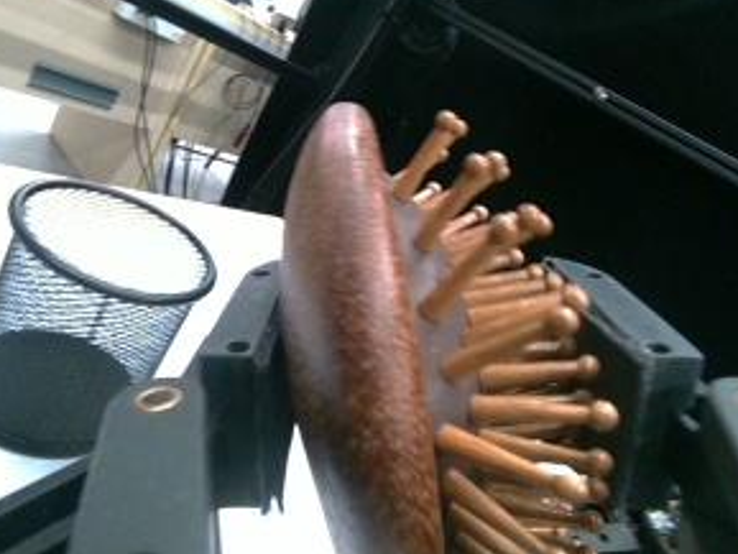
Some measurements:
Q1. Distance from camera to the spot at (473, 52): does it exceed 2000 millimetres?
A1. no

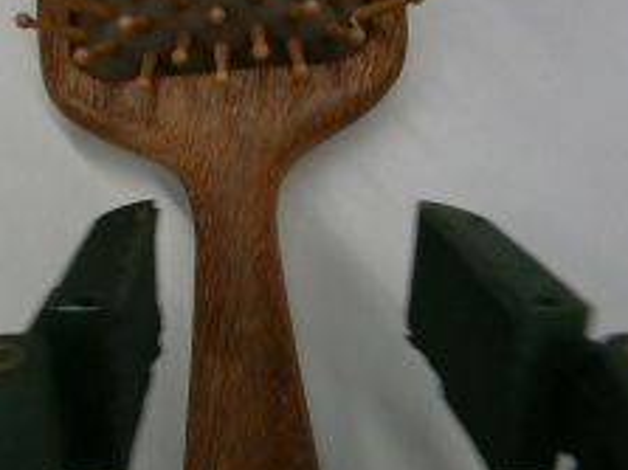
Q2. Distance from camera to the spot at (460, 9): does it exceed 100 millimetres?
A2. yes

